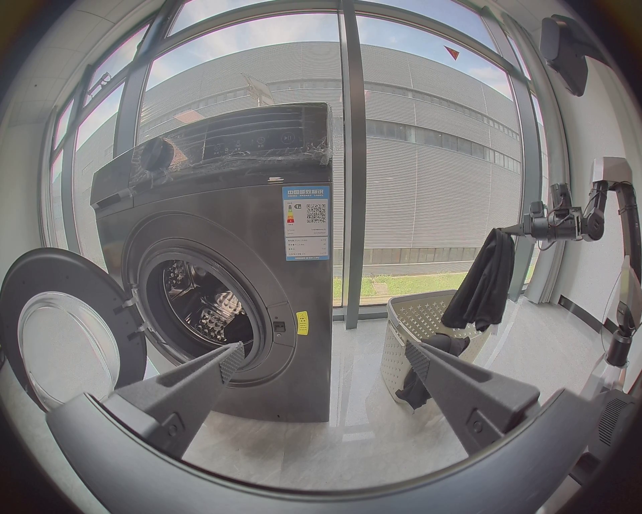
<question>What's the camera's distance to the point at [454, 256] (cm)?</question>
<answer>98.5</answer>
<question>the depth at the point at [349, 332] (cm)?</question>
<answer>92.4</answer>
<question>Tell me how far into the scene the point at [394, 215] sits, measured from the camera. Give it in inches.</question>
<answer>35.1</answer>
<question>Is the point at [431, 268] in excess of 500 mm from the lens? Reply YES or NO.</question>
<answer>YES</answer>
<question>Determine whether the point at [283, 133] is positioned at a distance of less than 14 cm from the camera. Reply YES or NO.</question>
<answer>NO</answer>
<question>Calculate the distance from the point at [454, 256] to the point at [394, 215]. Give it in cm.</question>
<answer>55.3</answer>
